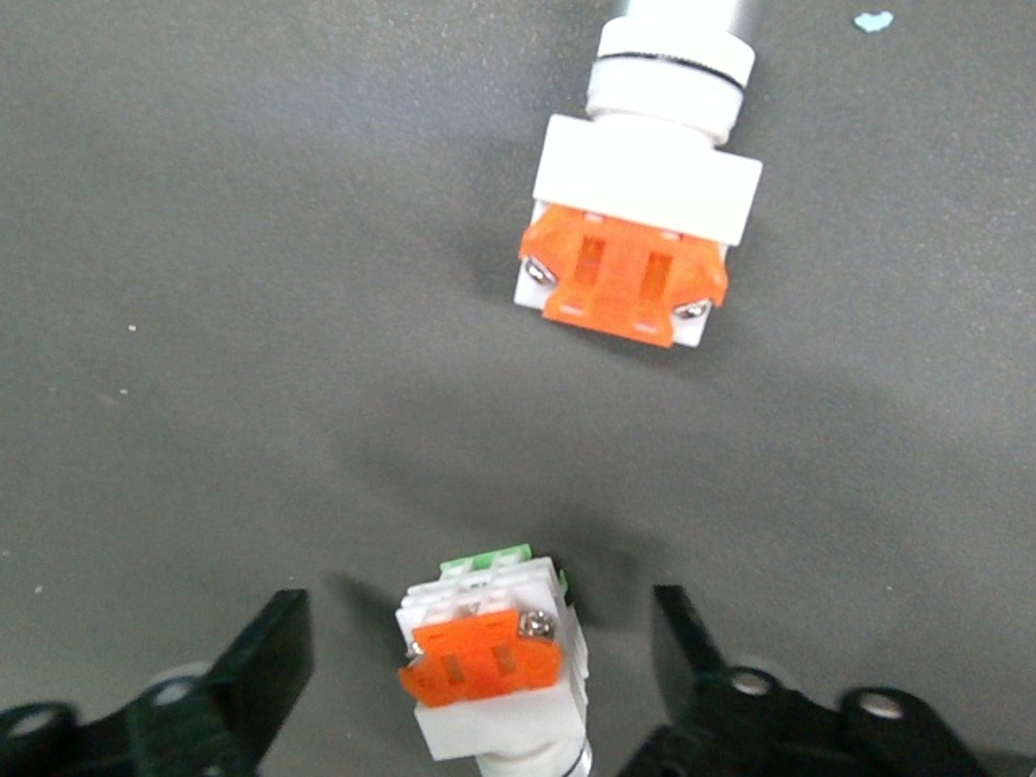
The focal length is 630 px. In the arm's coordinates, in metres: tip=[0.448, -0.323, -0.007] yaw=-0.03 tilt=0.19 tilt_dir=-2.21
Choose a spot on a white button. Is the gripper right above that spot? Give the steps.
White button: pixel (489, 667)
Where the gripper would land: (483, 632)
Offset right in the picture ≈ 0.006 m
Offset up in the picture ≈ 0.010 m, after correcting for the viewing angle (in raw pixels, the point is below the landing spot)
Picture right, in the arm's axes = (cos(yaw), sin(yaw)) = (cos(-0.03), sin(-0.03)) = (1.000, -0.030)
Picture up, in the arm's axes = (-sin(yaw), cos(yaw)) = (0.030, 1.000)
Move = offset right · picture right + offset up · picture up = 0.006 · (1.000, -0.030) + 0.010 · (0.030, 1.000) = (0.006, 0.010) m
Target = tip + move = (0.448, -0.323) + (0.006, 0.010) = (0.454, -0.313) m
Length of the move = √(0.006² + 0.010²) = 0.012 m
Lined up (within 0.02 m)? 0.012 < 0.02, so yes
